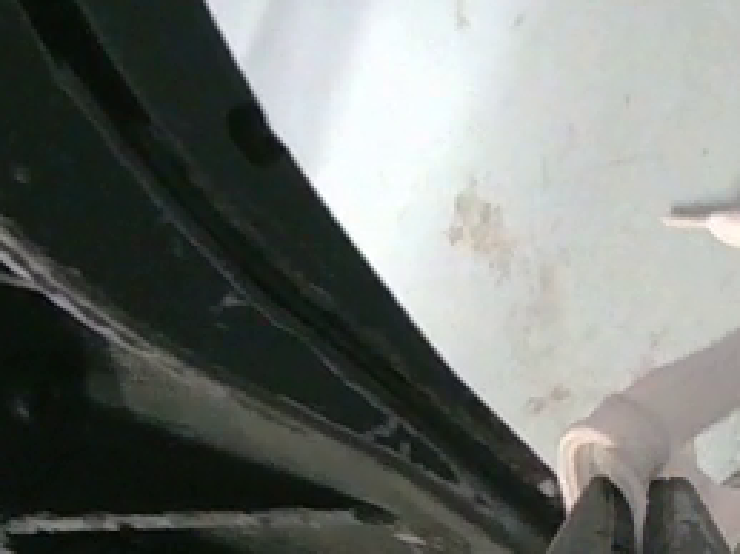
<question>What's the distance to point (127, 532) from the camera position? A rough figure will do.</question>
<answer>18 cm</answer>
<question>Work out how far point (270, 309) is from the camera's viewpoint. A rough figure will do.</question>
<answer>15 cm</answer>
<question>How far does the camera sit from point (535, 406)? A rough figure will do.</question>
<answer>33 cm</answer>
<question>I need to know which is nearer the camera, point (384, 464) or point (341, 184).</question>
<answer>point (384, 464)</answer>
